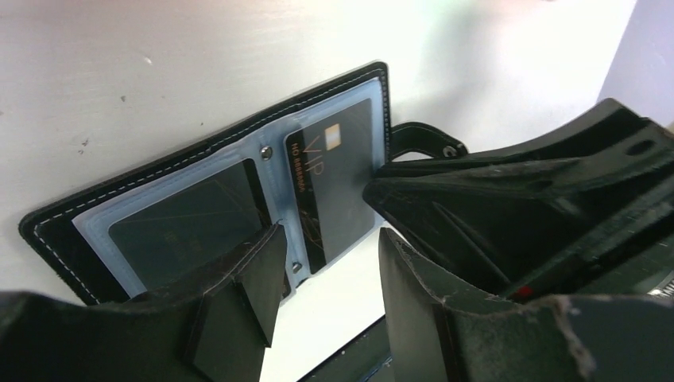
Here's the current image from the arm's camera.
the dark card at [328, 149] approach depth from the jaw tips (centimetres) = 3.8
